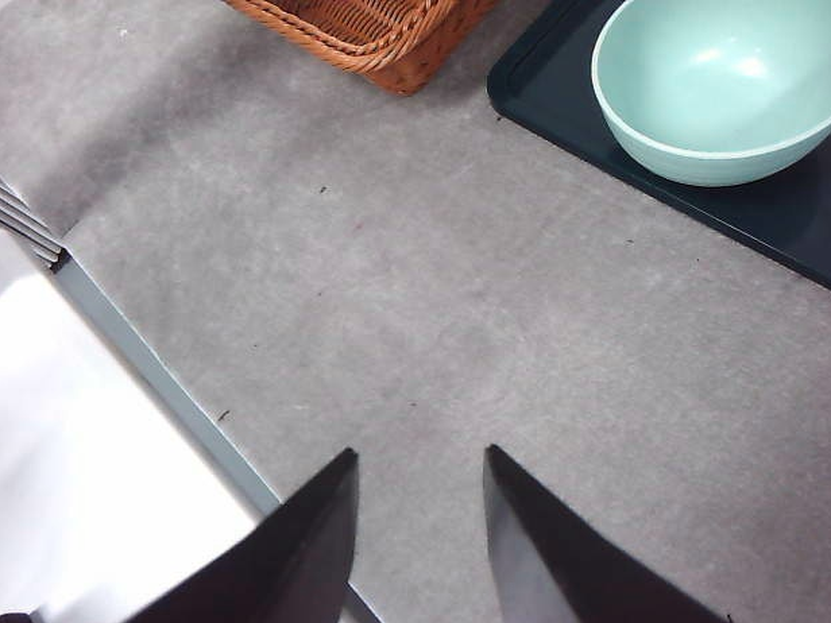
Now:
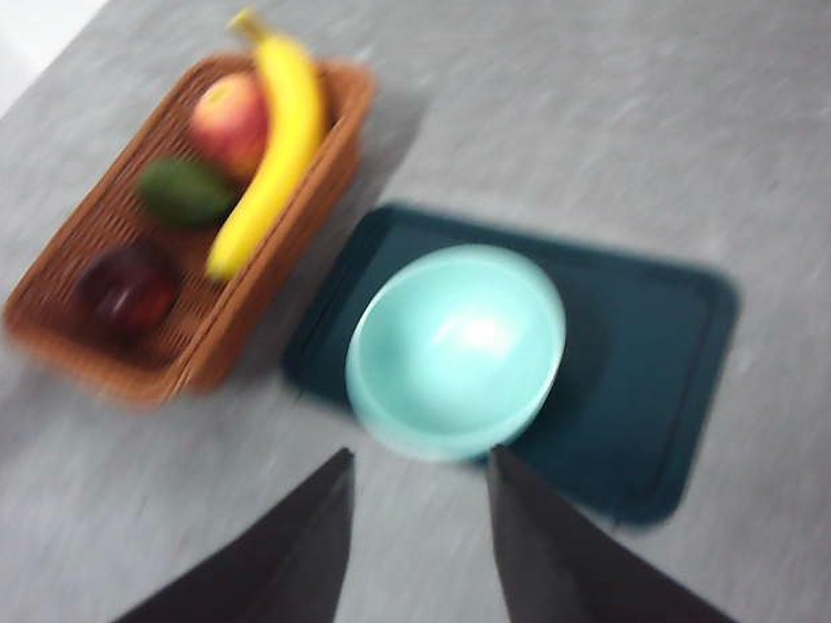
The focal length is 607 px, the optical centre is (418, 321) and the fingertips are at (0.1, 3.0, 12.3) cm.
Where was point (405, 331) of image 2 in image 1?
[652, 50]
